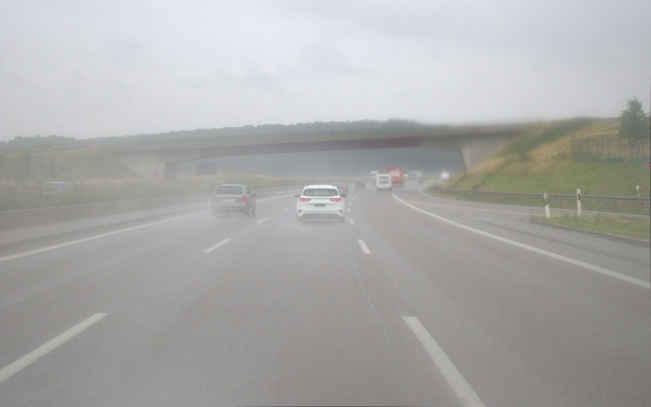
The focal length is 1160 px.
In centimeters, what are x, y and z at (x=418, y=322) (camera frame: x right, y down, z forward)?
(105, 135, 1288)

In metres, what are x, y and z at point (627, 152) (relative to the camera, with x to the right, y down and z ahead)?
(16.18, -2.49, 61.85)

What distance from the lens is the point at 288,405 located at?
7926 millimetres

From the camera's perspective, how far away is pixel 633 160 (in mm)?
61889

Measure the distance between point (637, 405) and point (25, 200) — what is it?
2382 centimetres

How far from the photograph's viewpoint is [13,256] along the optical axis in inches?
915

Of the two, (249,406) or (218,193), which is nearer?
(249,406)

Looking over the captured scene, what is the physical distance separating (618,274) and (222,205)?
97.4 feet

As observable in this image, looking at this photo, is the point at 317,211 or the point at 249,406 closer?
the point at 249,406

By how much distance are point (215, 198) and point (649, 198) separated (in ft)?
85.4

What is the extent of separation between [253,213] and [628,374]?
38.8 metres

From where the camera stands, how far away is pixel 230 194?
4766 cm

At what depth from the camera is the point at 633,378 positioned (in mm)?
9295

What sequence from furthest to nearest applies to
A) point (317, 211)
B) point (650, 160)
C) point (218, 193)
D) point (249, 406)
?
point (650, 160) > point (218, 193) > point (317, 211) > point (249, 406)

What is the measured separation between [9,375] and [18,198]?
20974 millimetres

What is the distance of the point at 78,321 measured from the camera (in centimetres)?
1267

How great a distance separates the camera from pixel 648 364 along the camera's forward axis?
9800 millimetres

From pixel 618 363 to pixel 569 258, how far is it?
13.9 meters

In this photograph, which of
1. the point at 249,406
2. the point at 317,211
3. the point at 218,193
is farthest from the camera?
the point at 218,193

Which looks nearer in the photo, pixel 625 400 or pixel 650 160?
pixel 625 400

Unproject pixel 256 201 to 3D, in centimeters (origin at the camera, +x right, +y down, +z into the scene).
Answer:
(-274, 8, 4770)

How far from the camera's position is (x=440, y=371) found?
30.6ft

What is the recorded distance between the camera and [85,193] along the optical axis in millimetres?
37459
